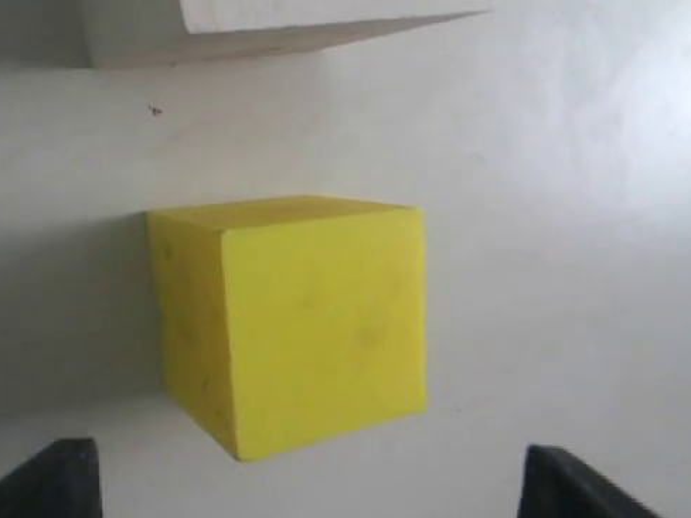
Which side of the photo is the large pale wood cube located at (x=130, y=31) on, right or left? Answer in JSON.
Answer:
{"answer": "left"}
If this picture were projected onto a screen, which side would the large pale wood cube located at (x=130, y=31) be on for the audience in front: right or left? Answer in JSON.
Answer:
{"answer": "left"}
